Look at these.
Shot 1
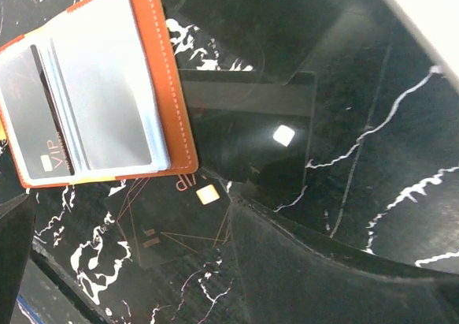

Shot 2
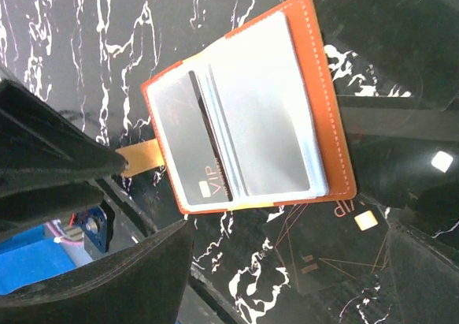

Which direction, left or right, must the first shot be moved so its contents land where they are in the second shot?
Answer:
Right.
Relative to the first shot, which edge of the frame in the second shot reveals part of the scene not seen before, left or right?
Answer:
Left.
